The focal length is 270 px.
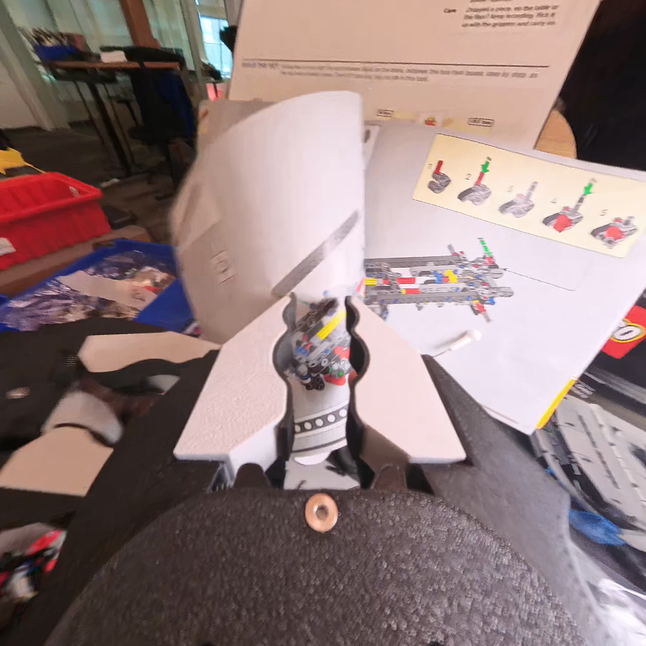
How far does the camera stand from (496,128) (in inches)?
7.46

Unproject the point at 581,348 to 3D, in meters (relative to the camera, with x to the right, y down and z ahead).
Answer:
(0.187, 0.018, 0.196)

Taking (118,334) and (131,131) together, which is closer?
(118,334)

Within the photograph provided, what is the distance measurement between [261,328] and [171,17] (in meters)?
7.012

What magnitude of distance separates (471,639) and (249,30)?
0.401 meters

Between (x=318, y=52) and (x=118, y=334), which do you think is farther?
(x=318, y=52)

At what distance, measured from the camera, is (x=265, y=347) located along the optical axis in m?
0.096

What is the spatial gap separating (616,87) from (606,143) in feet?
0.118

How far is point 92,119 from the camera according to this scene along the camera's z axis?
356.3cm

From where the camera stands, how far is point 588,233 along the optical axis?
17.9 cm

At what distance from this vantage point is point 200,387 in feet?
0.263

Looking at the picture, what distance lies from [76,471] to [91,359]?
0.057 m

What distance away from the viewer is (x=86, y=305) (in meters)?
0.462

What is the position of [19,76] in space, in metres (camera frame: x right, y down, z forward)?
(-5.212, -4.236, 4.652)

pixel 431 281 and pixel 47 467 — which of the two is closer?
pixel 47 467

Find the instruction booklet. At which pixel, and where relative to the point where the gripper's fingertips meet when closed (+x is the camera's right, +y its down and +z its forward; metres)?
(489, 314), offset (0.129, 0.008, 0.056)

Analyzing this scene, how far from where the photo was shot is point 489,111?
0.190 m

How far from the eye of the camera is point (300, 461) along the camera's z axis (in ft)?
1.129
